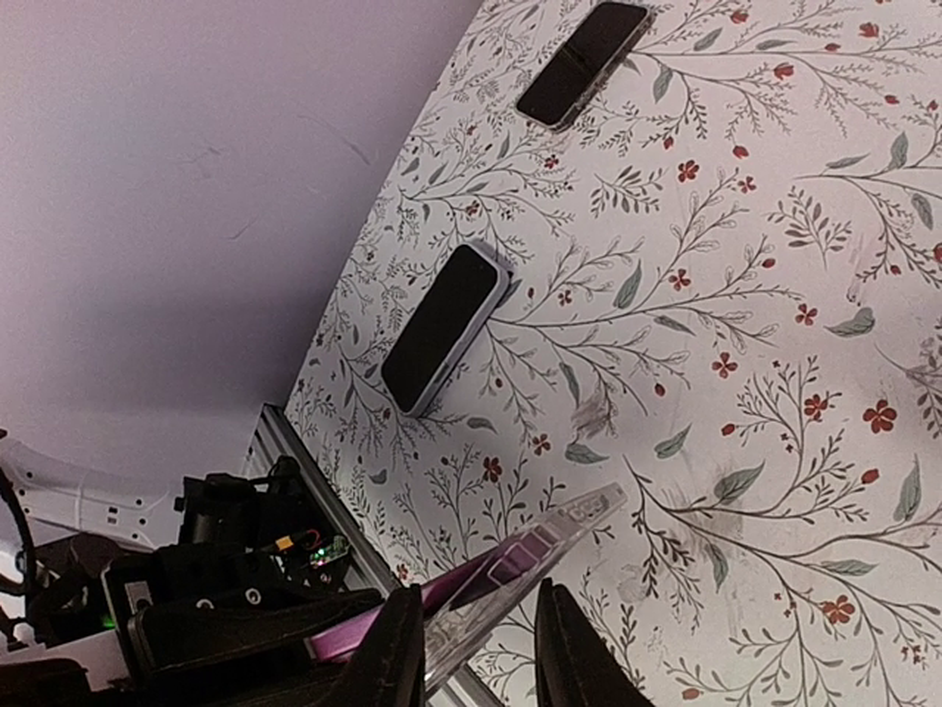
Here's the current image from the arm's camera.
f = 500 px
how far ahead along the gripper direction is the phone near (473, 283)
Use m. 0.325
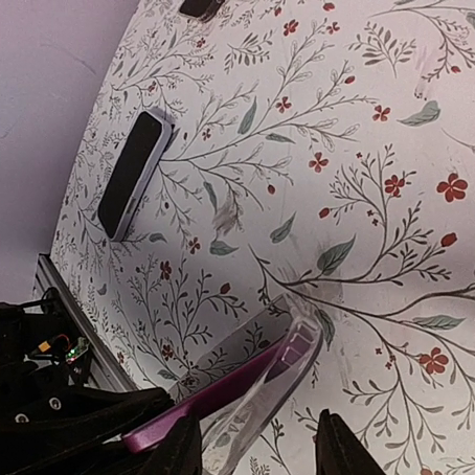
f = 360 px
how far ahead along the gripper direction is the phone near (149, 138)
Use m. 0.315
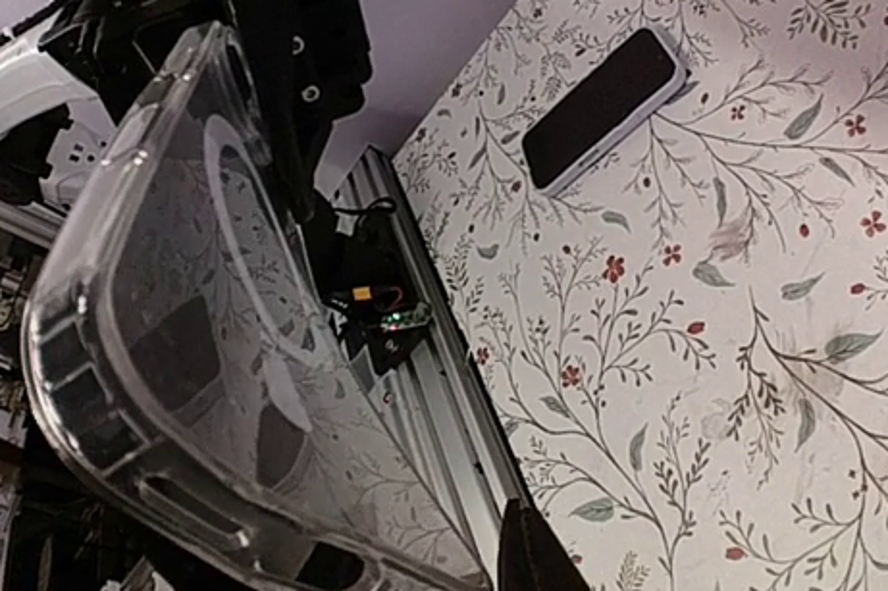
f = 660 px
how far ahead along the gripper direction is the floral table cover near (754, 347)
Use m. 0.193
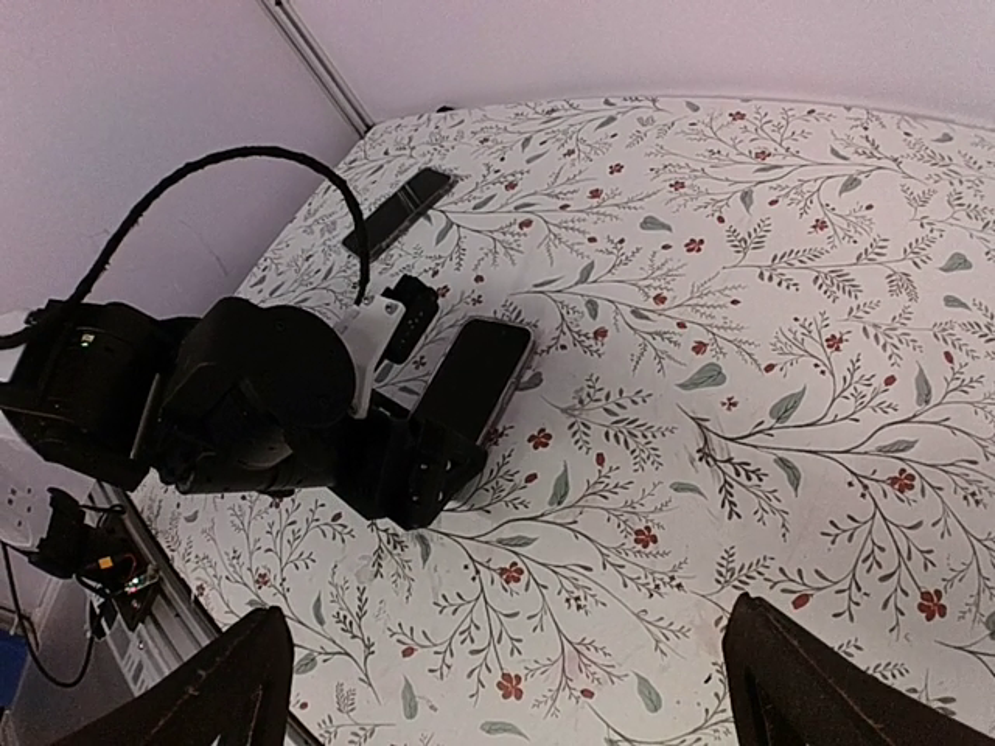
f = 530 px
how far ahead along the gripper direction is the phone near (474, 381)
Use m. 0.299
